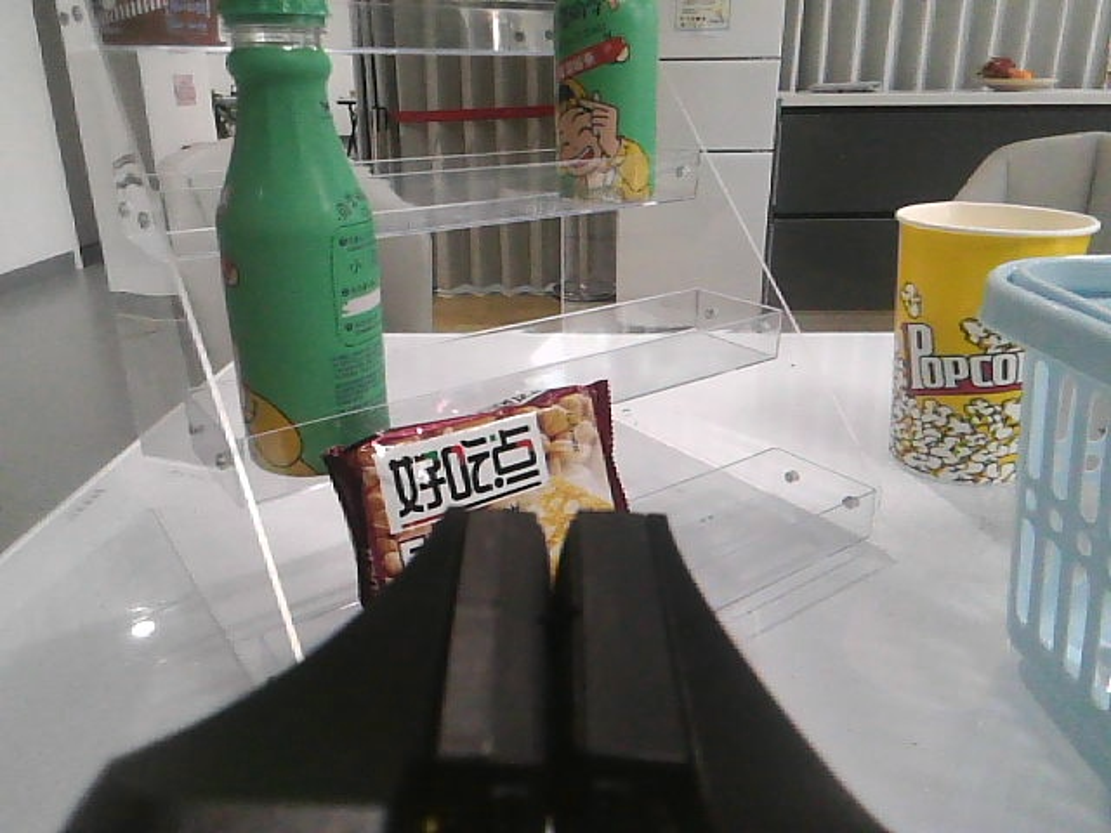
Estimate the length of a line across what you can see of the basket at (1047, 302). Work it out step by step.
Actual size ≈ 19.9 cm
Opposite edges: (1045, 257), (1045, 705)
Size in pixels = 705 - 257 = 448 px
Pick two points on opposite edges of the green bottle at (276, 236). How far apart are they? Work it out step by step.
Actual size ≈ 6.3 cm
Opposite edges: (219, 244), (372, 224)
Size in pixels = √((372 - 219)² + (244 - 224)²) = 154 px
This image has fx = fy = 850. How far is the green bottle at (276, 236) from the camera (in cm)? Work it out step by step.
Distance from the camera = focal length × actual size / size in pixels = 850 × 6.3 / 154 = 34.8 cm
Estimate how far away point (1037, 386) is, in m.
0.358
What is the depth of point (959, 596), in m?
0.465
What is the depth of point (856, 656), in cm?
41.9
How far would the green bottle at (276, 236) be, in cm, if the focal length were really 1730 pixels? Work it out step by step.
Distance from the camera = focal length × actual size / size in pixels = 1730 × 6.3 / 154 = 70.8 cm
